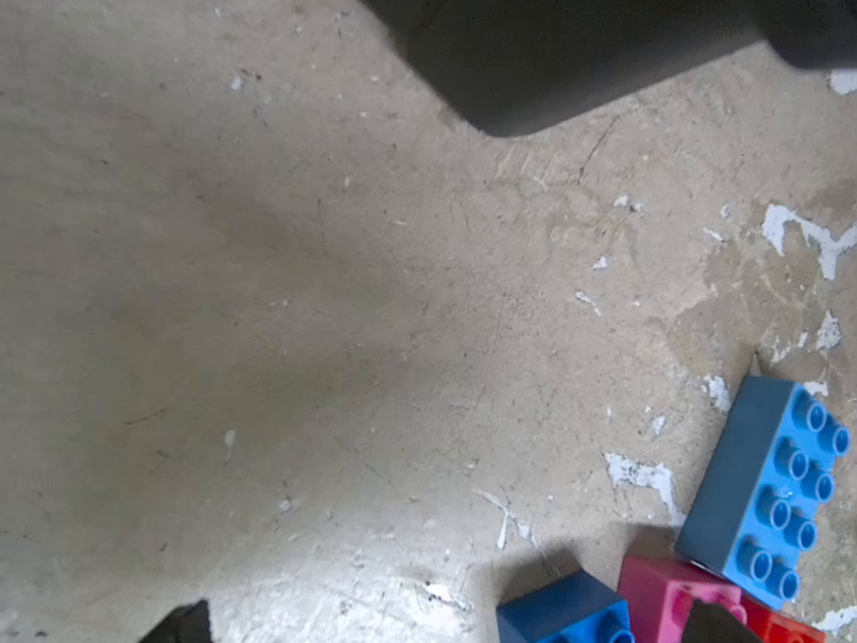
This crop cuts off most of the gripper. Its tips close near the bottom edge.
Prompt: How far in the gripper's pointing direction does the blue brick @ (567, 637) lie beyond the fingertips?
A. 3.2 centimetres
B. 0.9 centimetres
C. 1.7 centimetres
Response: A

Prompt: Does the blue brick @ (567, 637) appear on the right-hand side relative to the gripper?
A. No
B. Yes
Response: B

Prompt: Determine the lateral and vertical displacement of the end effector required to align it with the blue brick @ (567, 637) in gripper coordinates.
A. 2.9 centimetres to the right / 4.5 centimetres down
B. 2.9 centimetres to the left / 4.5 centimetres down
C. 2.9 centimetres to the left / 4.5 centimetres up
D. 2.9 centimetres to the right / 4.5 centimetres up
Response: A

